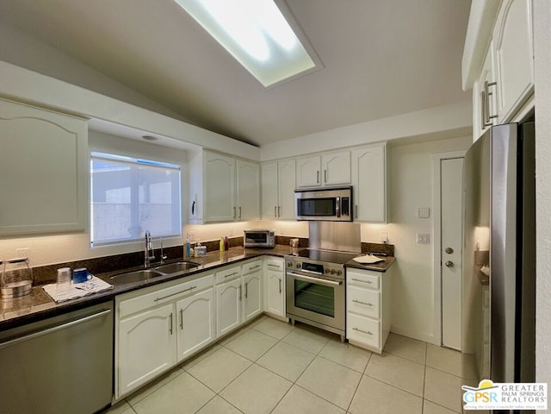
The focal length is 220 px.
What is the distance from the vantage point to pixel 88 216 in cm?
178

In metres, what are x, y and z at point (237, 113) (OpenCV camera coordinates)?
(-0.49, -1.18, 2.73)

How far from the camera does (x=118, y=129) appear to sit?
2055 mm

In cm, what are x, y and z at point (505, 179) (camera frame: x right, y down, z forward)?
(69, -8, 65)

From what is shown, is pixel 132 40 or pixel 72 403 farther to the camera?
pixel 132 40

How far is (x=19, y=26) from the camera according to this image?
5.56ft

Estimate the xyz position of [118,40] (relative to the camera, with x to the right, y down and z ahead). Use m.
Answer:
(-1.34, -1.42, 1.84)

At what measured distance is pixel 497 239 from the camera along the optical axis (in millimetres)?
667

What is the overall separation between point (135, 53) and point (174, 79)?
37cm

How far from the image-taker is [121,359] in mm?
1647

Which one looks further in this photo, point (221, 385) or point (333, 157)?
point (333, 157)

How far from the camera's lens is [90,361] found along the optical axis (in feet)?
4.92

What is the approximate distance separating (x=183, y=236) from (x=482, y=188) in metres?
2.84

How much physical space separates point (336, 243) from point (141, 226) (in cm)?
245

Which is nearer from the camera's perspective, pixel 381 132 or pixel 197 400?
pixel 197 400

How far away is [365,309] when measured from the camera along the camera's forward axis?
2244 millimetres

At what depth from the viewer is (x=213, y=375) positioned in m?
1.95

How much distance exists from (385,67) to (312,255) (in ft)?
6.83

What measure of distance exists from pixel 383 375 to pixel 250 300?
1.57 meters

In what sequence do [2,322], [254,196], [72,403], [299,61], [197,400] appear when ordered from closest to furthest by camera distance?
1. [2,322]
2. [72,403]
3. [197,400]
4. [299,61]
5. [254,196]

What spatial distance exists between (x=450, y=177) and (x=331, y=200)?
1276 mm

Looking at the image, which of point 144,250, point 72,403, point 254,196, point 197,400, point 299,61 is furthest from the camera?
point 254,196

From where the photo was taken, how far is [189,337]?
2.08 metres
